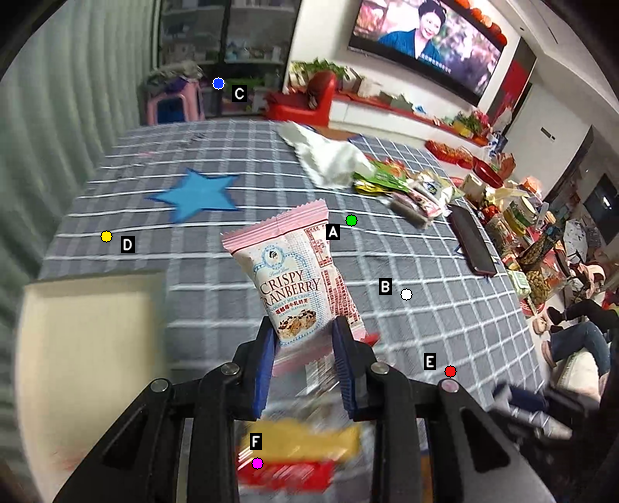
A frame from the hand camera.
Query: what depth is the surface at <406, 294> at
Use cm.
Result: 26.2cm
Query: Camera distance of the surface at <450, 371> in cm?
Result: 21.4cm
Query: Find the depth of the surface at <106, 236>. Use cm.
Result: 22.0cm
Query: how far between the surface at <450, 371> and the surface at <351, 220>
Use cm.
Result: 23.2cm
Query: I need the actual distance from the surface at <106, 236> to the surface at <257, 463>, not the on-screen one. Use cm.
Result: 29.5cm
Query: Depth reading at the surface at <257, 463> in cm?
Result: 12.8cm
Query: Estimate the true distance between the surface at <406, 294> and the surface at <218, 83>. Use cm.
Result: 175.4cm
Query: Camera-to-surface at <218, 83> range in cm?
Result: 121.7cm
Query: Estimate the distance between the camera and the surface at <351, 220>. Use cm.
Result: 31.3cm
